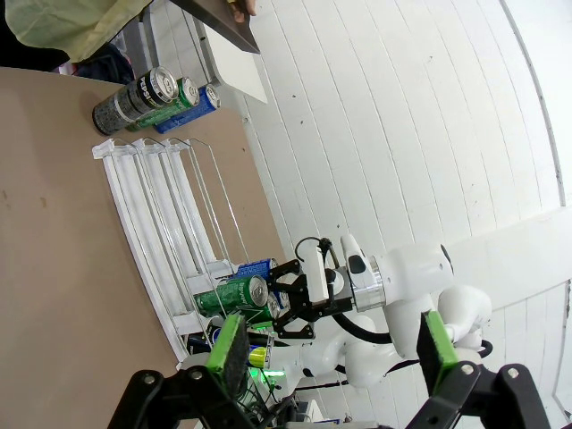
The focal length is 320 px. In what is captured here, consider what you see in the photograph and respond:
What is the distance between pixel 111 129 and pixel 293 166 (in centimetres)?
161.3

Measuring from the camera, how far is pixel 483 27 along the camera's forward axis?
1.49 meters

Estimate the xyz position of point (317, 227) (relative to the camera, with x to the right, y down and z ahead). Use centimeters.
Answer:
(16.6, -2.1, 206.2)

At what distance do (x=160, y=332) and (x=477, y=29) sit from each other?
7.310 ft

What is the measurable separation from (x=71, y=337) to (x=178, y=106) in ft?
1.23

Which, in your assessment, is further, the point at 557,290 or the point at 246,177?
the point at 557,290

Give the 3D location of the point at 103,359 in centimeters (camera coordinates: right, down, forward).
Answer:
(-24.5, 16.7, 34.7)

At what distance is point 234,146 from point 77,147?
1.981ft

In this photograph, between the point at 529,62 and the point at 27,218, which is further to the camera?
the point at 529,62

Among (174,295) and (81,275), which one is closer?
(81,275)

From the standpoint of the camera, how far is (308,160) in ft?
6.44

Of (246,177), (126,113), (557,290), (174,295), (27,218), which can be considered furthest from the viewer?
(557,290)

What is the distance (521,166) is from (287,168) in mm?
1536

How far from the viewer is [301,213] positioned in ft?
6.76

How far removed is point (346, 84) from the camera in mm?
1791

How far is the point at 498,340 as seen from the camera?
6.498 feet

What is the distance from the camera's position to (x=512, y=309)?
6.244 ft

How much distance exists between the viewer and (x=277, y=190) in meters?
2.06

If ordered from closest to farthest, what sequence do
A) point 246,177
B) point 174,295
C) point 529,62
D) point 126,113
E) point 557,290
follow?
point 126,113
point 174,295
point 246,177
point 529,62
point 557,290

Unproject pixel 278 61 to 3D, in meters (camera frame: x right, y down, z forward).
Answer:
(-0.084, -1.058, 1.829)

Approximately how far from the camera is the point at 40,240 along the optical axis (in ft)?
0.99

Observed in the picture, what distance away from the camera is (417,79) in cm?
169.2

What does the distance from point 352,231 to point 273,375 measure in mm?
1213
